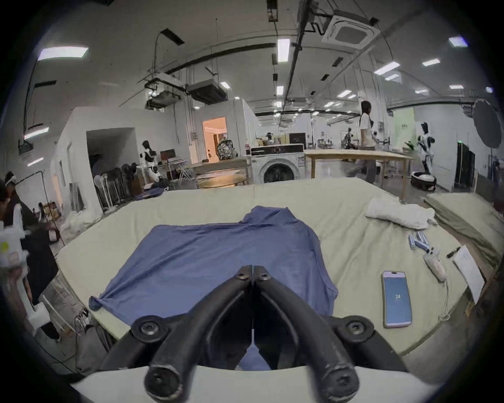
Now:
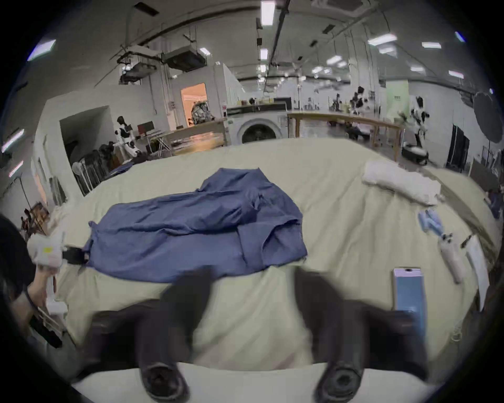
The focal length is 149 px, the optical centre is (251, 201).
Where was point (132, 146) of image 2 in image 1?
[155, 171]
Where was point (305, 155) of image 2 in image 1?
[321, 195]
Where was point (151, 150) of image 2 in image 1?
[171, 177]
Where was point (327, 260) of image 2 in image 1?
[338, 269]
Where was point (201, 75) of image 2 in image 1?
[222, 109]
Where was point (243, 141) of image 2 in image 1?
[265, 178]
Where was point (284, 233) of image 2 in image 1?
[309, 252]
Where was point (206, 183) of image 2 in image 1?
[248, 217]
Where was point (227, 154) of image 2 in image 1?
[256, 192]
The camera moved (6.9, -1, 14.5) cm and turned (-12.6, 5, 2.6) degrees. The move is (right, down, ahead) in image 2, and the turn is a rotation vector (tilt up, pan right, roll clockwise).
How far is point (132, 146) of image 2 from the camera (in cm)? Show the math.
In image 1: (155, 171)
Lens distortion: too large to triangulate
Estimated depth ≈ 288.7 cm
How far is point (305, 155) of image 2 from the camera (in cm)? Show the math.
In image 1: (321, 195)
Lens distortion: small
Corrected for the turn = (321, 195) rotated by (12.6, -5, -2.6) degrees = (307, 159)
Parallax in y = 159 - 155 = 4 px, too small to triangulate
Estimated depth ≈ 61.6 cm
